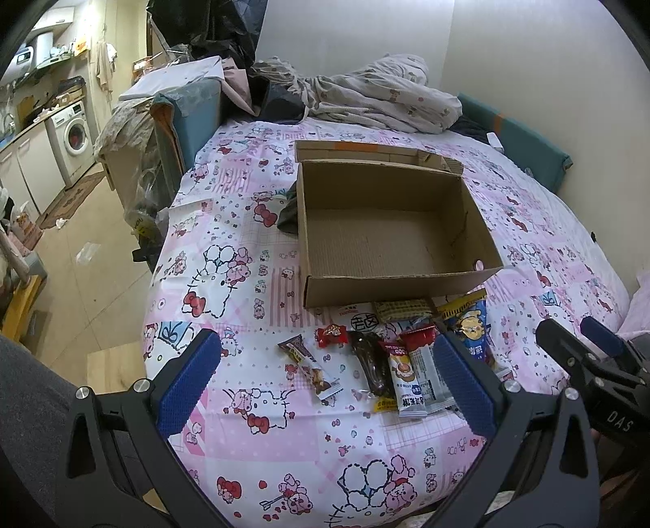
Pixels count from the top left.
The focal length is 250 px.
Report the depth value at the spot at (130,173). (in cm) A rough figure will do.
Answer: Close to 60 cm.
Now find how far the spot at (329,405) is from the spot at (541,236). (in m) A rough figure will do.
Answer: My estimate is 0.70 m.
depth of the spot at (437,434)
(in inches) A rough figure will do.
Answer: It's roughly 8 in from the lens.
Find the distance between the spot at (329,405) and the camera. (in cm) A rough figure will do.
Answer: It's about 24 cm away.
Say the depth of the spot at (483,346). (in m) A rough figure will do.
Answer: Close to 0.26 m.
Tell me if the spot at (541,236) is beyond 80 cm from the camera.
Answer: No.
